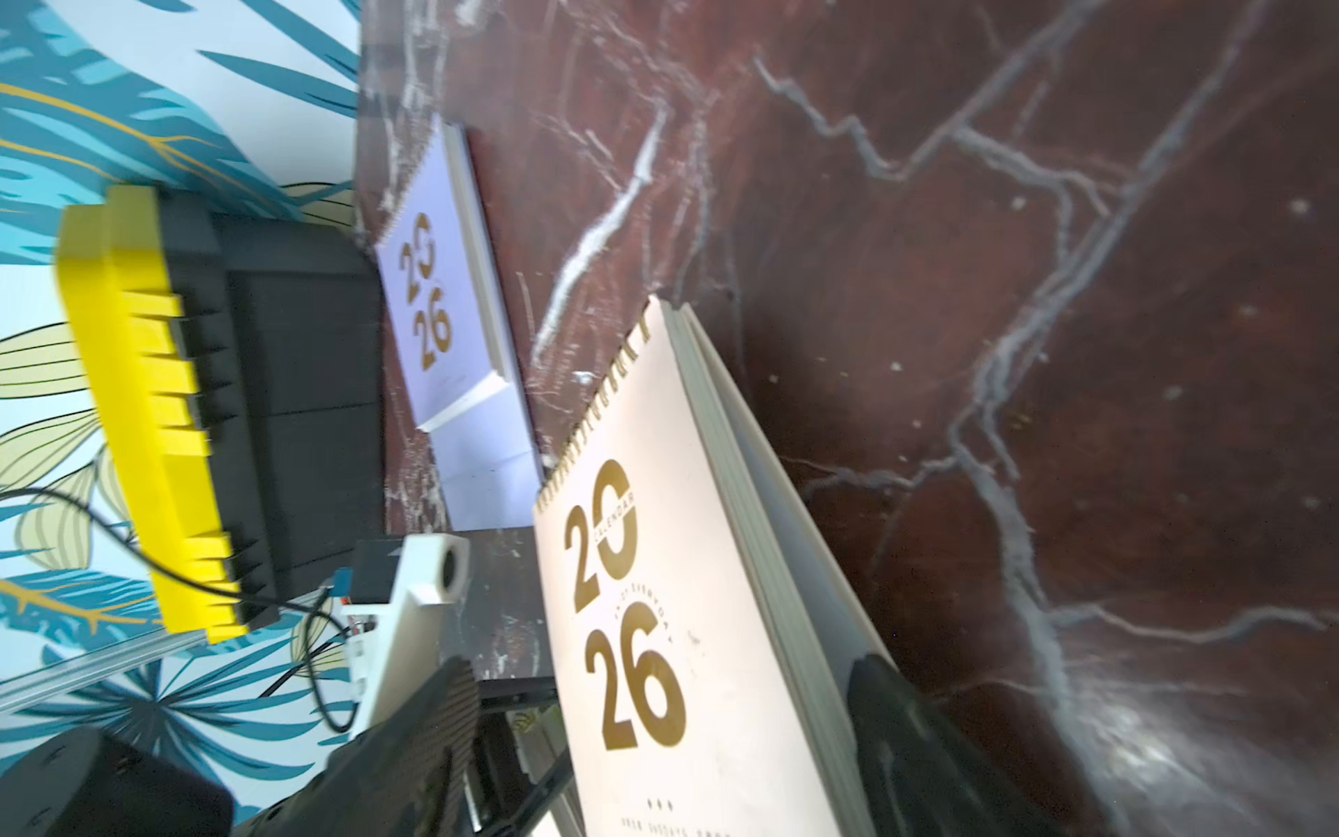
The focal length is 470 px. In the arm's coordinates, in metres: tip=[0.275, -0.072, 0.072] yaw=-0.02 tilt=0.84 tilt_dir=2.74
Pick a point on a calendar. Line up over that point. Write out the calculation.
Calendar: at (689, 579)
Where the gripper would land: (723, 636)
Offset right in the picture ≈ -0.015 m
Offset up in the picture ≈ 0.006 m
Picture right, in the arm's axes = (cos(yaw), sin(yaw)) = (cos(-0.02), sin(-0.02)) = (1.000, -0.020)
Picture up, in the arm's axes = (-sin(yaw), cos(yaw)) = (0.020, 1.000)
Move = offset right × picture right + offset up × picture up = -0.015 × (1.000, -0.020) + 0.006 × (0.020, 1.000) = (-0.015, 0.006) m
Goal = tip + move = (0.275, -0.072) + (-0.015, 0.006) = (0.260, -0.066) m
Length of the move = √((-0.015)² + 0.006²) = 0.016 m
Already lined up (within 0.02 m)? 0.016 < 0.02, so yes
